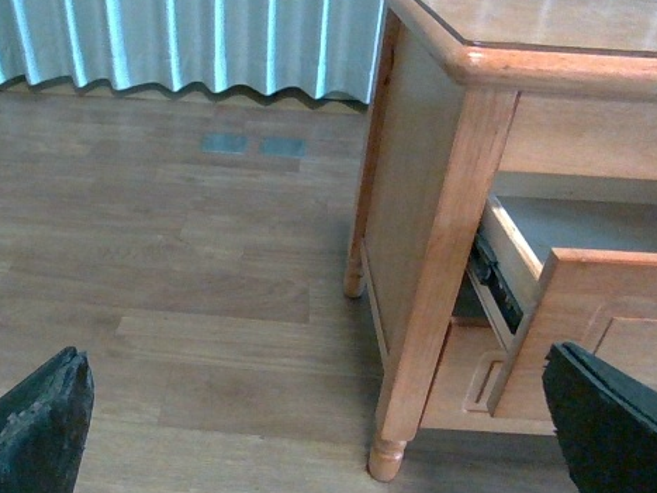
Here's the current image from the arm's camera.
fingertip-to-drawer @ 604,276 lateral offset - right by 19.6 centimetres
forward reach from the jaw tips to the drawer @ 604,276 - 20.2 centimetres
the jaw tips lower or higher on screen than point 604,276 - lower
